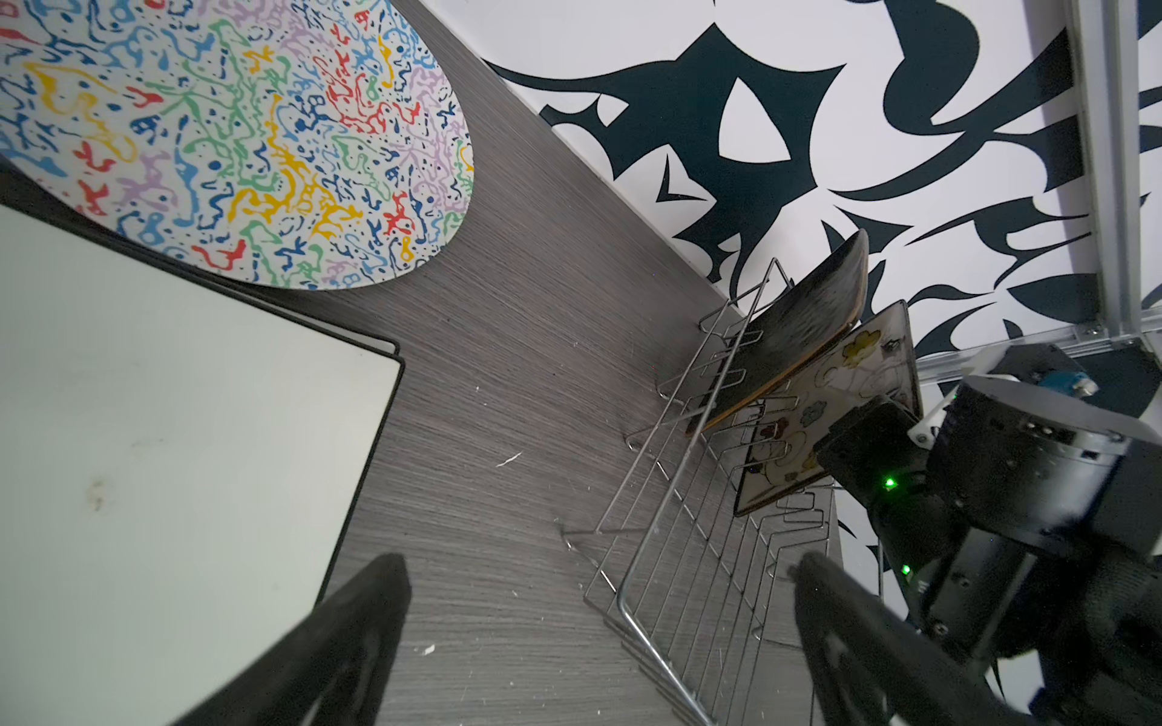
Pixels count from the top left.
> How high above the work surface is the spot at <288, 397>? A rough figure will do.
Around 3 centimetres.
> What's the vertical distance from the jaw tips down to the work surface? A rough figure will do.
Around 20 centimetres.
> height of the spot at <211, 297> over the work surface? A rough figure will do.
Around 3 centimetres.
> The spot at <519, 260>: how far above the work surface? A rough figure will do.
Around 0 centimetres.
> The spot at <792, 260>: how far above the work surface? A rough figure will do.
Around 10 centimetres.
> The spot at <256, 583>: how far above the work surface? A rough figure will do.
Around 3 centimetres.
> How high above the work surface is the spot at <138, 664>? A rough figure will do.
Around 3 centimetres.
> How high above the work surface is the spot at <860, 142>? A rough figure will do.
Around 23 centimetres.
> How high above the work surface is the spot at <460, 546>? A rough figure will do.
Around 0 centimetres.
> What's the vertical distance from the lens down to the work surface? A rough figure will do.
Around 28 centimetres.
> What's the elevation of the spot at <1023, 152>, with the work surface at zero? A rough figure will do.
Around 35 centimetres.
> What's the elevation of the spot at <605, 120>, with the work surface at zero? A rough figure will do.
Around 3 centimetres.
